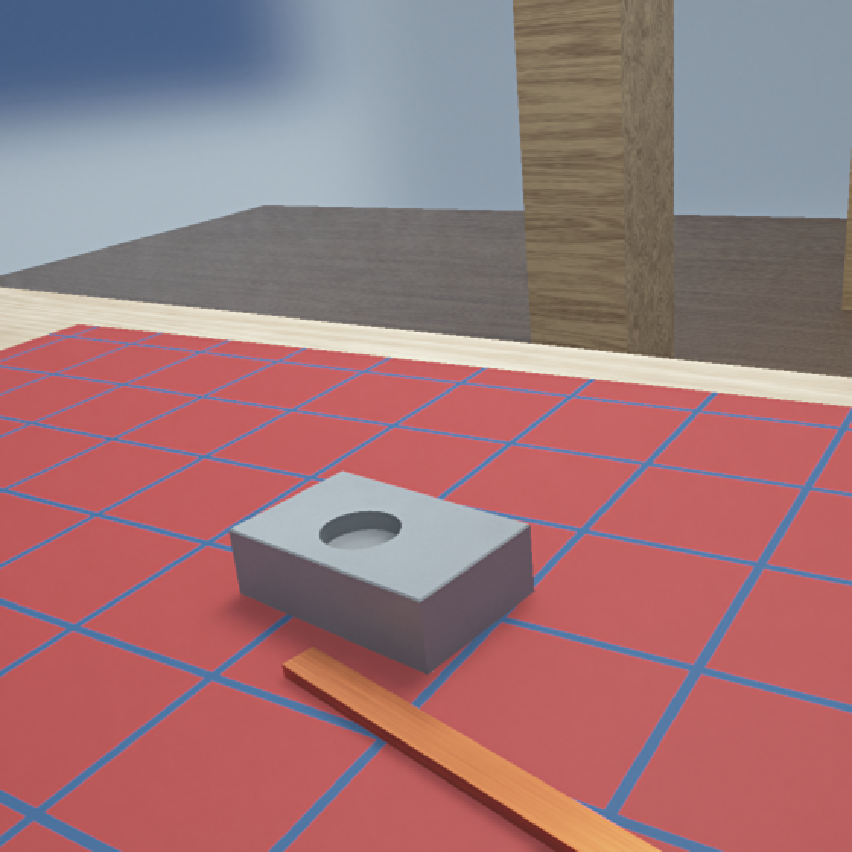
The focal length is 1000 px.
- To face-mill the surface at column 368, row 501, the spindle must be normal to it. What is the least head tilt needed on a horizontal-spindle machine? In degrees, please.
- approx. 90°
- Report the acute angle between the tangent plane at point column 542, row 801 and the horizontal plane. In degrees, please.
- approx. 0°
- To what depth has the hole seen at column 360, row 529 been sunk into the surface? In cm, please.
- approx. 0.6 centimetres
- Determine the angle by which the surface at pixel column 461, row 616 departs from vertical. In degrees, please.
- approx. 0°
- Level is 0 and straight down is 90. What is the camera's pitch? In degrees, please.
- approx. 21°
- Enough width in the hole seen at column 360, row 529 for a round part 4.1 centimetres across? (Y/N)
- N
